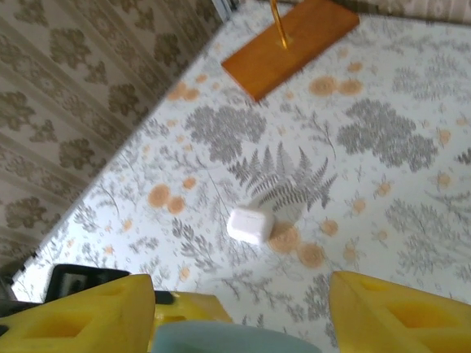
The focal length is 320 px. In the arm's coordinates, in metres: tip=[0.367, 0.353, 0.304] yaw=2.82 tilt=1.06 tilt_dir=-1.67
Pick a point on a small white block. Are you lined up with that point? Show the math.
Small white block: at (250, 225)
Where the gripper would land, going straight down: (348, 345)
Error right in the image ≈ -0.090 m
Error up in the image ≈ 0.134 m
Image right, in the arm's axes = (cos(yaw), sin(yaw)) = (cos(2.82), sin(2.82)) = (-0.949, 0.316)
Image up, in the arm's axes = (-sin(yaw), cos(yaw)) = (-0.316, -0.949)
Move = error right × image right + error up × image up = -0.090 × (-0.949, 0.316) + 0.134 × (-0.316, -0.949) = (0.043, -0.156) m
Goal = tip + move = (0.367, 0.353) + (0.043, -0.156) = (0.410, 0.197) m
Distance to move = √(0.043² + (-0.156)²) = 0.162 m
Lined up (within 0.02 m)? 0.162 ≥ 0.02, so no
